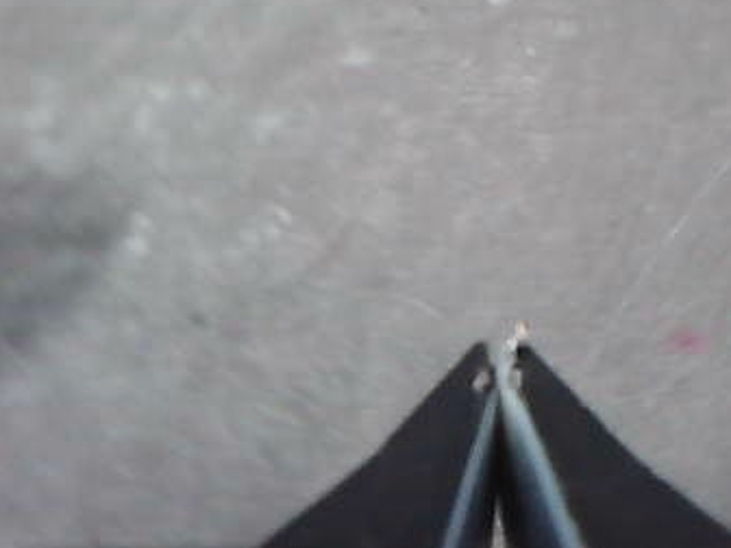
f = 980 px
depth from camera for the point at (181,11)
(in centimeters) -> 54.3 cm
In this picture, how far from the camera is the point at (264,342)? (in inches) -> 12.8 in
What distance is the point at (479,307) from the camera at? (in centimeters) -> 31.9 cm
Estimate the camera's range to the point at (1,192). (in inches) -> 16.7 in
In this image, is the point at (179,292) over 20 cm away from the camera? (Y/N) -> Y
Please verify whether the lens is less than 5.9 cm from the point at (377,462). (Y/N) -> N
